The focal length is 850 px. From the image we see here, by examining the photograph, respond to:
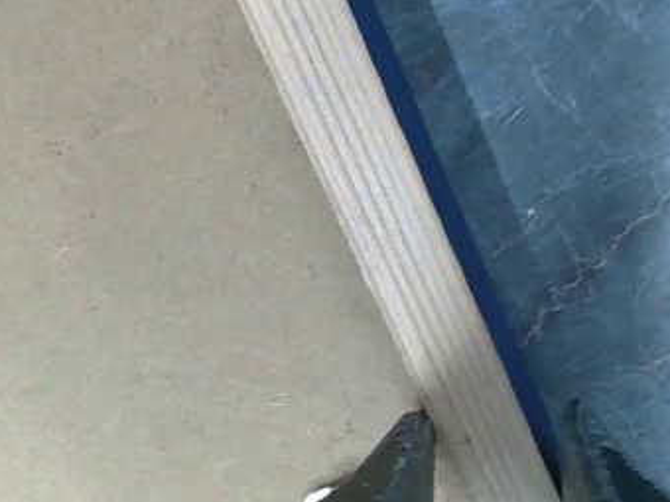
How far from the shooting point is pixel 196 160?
5.96 inches

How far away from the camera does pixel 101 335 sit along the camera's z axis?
0.164 m

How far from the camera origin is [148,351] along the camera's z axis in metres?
0.163

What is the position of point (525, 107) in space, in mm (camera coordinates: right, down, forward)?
(32, -24, 142)

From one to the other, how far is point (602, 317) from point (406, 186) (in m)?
0.043

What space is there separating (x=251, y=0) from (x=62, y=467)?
0.096 metres

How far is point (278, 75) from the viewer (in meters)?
0.139

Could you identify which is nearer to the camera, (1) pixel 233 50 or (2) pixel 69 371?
(1) pixel 233 50

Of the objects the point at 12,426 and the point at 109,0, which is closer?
the point at 109,0

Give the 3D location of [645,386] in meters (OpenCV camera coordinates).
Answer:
(0.057, 0.025, 0.147)

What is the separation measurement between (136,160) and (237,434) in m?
0.052

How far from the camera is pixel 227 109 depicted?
0.148 meters

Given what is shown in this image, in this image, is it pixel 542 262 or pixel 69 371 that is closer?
pixel 542 262

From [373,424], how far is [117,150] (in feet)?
0.210

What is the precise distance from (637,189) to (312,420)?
0.235 feet

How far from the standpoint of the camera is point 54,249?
16.2 centimetres

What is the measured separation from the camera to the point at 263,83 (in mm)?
145

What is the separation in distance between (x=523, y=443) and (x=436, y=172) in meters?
0.049

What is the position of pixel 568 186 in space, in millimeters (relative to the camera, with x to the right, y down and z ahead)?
(40, -11, 143)

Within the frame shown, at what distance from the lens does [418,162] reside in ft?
0.474

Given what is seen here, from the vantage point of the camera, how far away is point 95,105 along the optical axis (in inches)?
6.04
